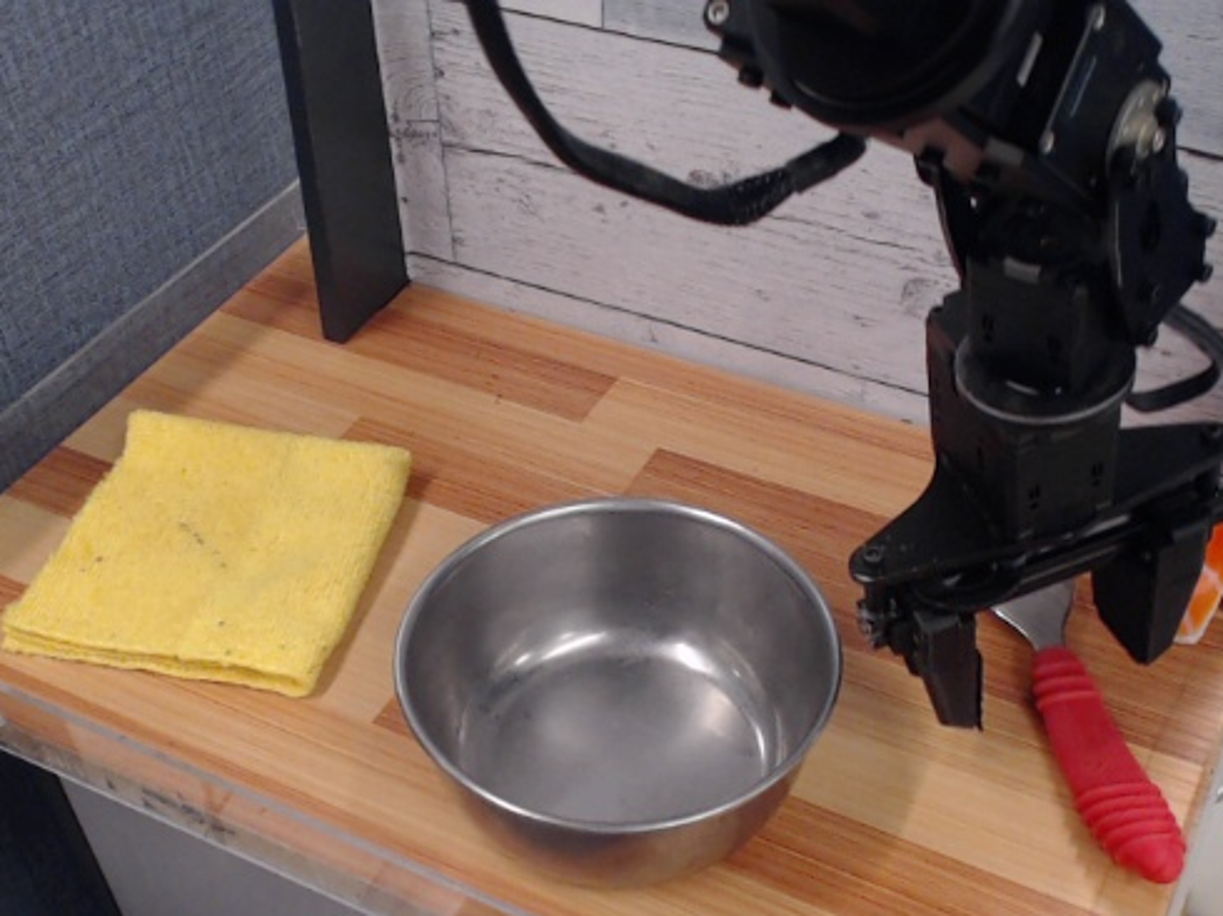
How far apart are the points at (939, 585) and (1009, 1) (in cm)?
17.9
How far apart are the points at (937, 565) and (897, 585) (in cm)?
1.8
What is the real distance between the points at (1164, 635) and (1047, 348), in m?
0.118
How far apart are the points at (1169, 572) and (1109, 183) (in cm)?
13.1
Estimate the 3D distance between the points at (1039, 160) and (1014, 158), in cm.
0.4
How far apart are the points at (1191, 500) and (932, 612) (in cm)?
7.4
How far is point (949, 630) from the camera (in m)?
0.380
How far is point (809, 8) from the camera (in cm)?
22.3
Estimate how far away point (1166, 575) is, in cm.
39.2
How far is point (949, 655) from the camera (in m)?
0.387
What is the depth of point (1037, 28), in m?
0.260
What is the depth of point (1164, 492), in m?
0.388
